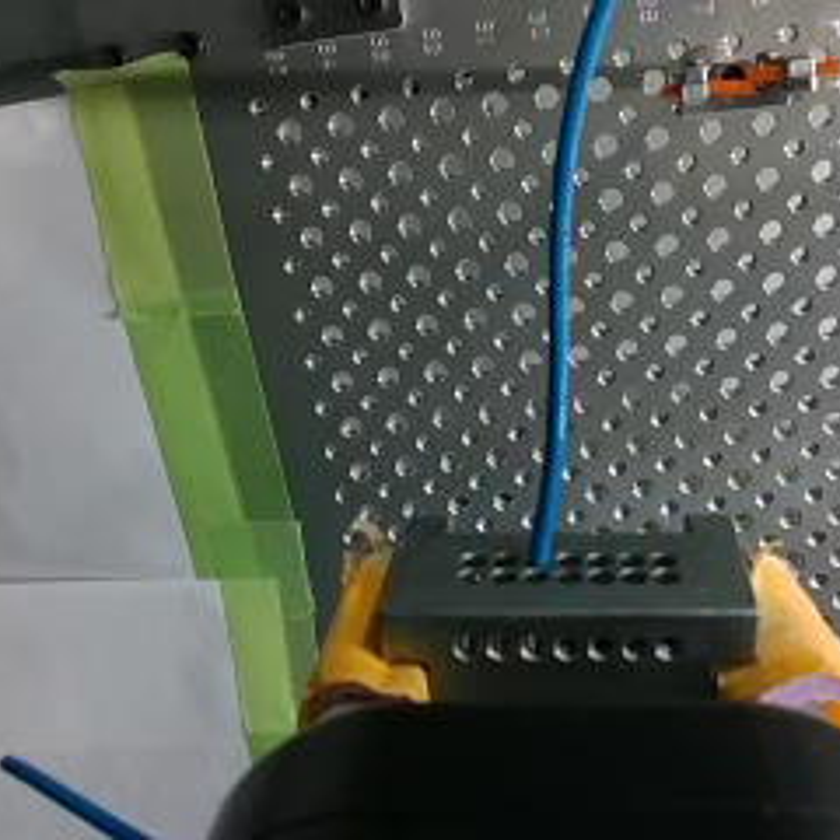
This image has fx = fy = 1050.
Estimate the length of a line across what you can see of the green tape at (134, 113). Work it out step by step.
Real span ≈ 4.8 cm
Opposite edges: (154, 416), (259, 389)
Span in pixels = √((259 - 154)² + (416 - 389)²) = 108 px
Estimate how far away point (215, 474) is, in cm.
45.8
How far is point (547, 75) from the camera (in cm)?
39.4
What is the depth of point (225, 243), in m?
0.424
